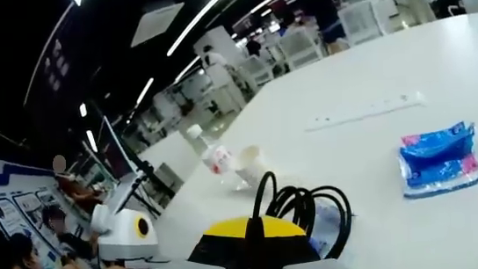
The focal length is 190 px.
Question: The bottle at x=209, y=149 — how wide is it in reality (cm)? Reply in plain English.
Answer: The width of the bottle at x=209, y=149 is 5.3 cm.

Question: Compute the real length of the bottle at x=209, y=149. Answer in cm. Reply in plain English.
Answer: The length of the bottle at x=209, y=149 is about 12.1 cm.

